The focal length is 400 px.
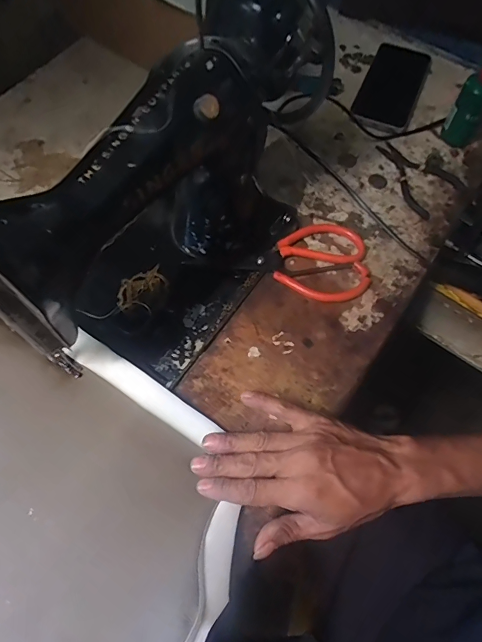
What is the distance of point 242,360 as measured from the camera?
0.409 metres

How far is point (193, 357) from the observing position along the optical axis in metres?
0.410

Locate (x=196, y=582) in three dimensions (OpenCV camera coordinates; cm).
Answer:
(-3.4, 20.3, 29.5)

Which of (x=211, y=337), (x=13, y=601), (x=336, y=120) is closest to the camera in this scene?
(x=13, y=601)

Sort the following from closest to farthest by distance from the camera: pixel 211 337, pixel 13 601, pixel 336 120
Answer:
pixel 13 601 < pixel 211 337 < pixel 336 120

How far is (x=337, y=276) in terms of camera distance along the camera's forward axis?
0.457 meters

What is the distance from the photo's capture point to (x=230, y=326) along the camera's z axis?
427 millimetres

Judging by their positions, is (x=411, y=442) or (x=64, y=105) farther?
(x=64, y=105)

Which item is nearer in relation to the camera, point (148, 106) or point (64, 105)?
point (148, 106)

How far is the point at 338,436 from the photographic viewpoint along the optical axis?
33.4 cm

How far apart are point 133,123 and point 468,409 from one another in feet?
3.584

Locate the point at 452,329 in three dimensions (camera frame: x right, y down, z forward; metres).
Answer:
(0.295, 0.013, 0.543)

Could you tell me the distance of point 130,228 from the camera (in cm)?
48.9

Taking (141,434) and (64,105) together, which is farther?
(64,105)

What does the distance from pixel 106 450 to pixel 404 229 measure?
0.410 metres

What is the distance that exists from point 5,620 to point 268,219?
447mm

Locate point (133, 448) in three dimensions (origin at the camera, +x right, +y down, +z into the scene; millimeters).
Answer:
(-96, 117, 360)

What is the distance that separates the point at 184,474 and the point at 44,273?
0.651ft

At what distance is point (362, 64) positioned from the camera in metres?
0.608

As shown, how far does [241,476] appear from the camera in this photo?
1.082 ft

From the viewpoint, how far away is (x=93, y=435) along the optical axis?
0.366 metres

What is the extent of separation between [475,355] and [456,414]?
24.05 inches

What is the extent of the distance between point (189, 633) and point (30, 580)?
0.445 feet
